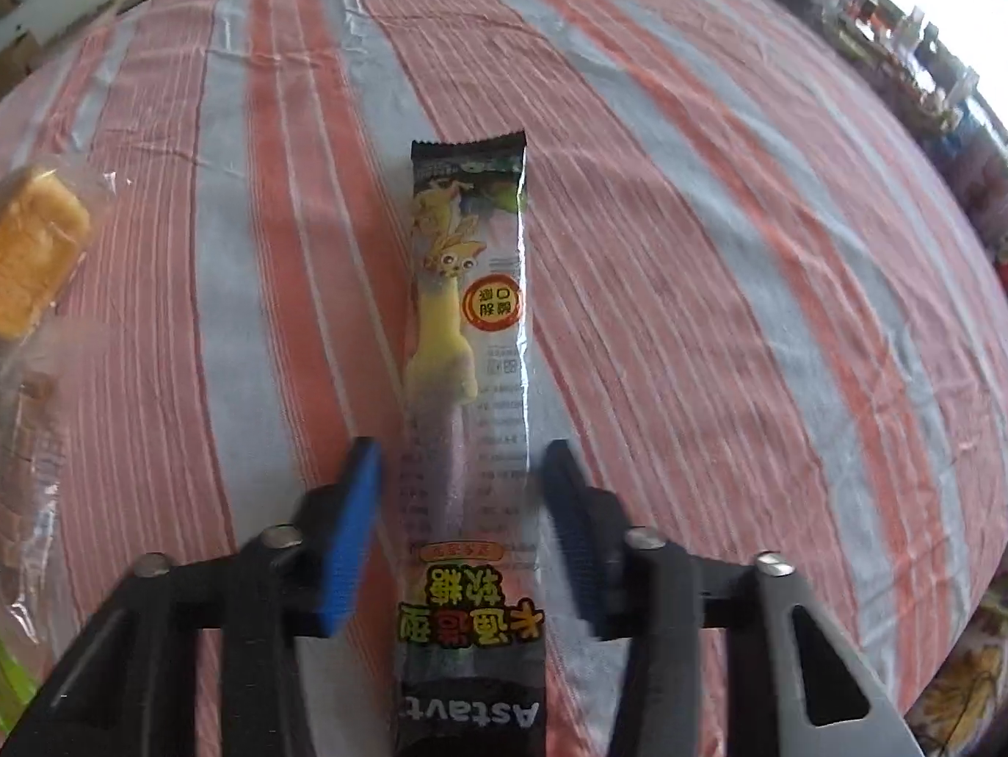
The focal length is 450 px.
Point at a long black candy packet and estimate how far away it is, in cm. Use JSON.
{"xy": [468, 305], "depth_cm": 11.6}
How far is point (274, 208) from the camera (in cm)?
16.5
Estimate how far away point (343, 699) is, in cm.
9.8
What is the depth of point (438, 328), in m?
0.115
